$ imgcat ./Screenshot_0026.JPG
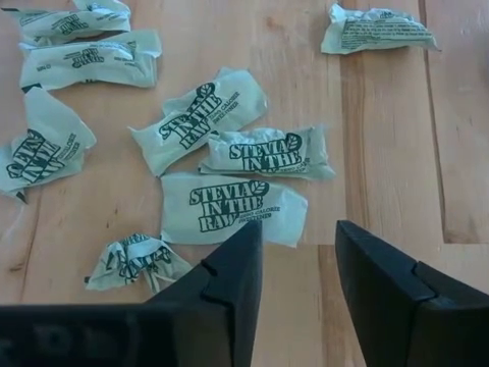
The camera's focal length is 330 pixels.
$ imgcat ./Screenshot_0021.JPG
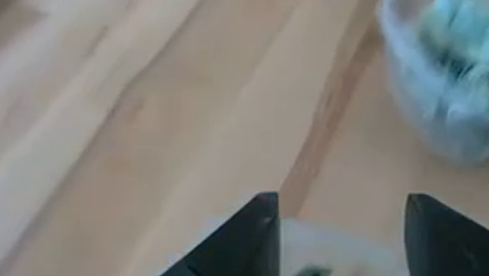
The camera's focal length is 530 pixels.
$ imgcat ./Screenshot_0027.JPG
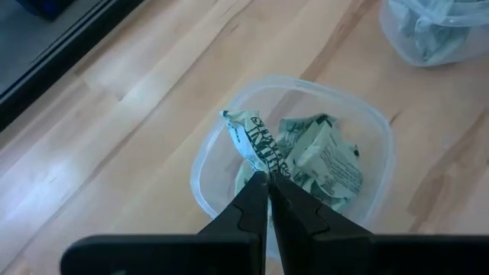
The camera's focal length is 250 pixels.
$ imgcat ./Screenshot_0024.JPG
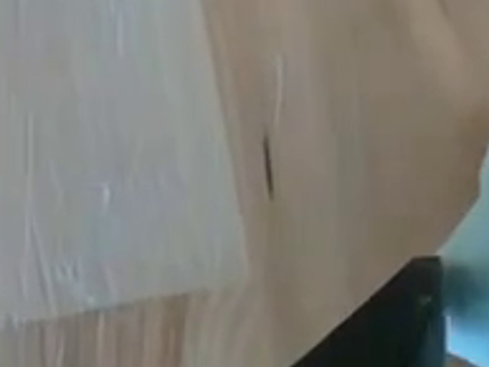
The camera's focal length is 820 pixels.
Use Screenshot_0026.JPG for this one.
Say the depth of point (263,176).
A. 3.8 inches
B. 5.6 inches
B
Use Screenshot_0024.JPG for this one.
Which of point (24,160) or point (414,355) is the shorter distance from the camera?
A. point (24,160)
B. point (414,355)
B
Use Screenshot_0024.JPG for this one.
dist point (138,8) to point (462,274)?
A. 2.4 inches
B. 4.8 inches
A
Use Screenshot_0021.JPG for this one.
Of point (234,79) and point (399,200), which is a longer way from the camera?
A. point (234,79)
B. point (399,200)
A
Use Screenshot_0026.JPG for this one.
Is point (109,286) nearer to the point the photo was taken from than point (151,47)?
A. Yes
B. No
A
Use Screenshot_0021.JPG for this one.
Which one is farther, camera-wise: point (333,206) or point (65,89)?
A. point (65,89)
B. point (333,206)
A
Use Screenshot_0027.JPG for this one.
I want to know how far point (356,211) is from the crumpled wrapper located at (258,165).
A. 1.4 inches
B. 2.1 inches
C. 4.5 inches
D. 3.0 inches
D
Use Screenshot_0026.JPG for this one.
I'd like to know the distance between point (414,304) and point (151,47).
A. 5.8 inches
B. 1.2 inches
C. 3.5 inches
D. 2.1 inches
A
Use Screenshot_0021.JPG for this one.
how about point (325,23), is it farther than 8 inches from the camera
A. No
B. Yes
B
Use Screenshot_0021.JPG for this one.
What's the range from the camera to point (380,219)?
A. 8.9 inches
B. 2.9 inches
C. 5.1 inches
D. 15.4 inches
A
